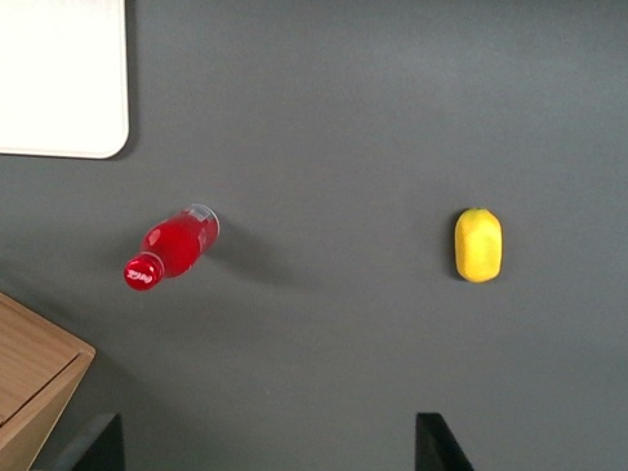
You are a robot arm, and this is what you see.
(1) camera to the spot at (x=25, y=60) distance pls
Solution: 0.527 m
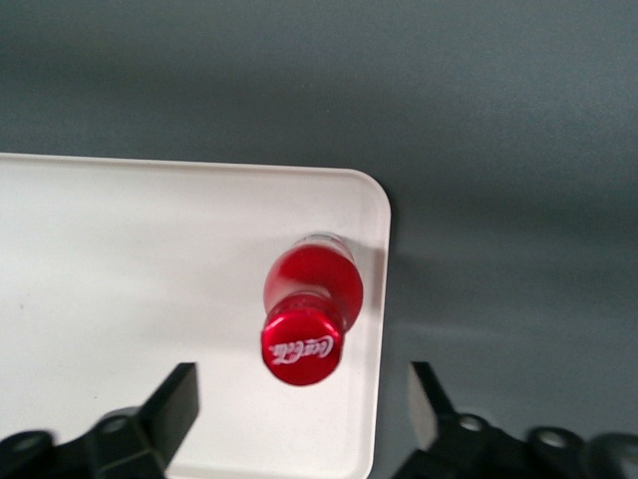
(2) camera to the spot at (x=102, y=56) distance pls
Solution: 0.301 m
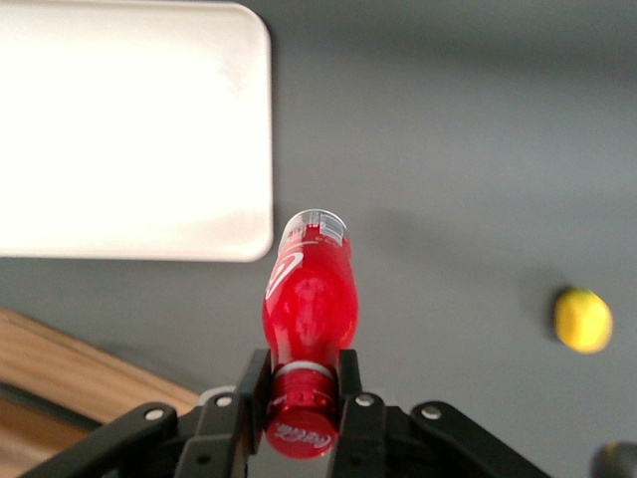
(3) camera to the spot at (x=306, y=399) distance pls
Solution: 0.130 m
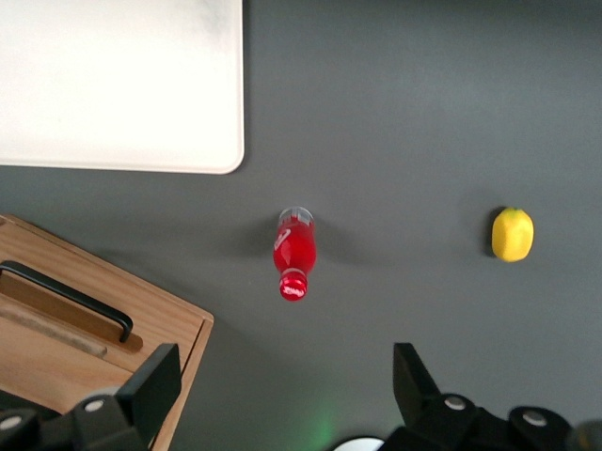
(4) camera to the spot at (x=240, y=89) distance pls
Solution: 0.460 m
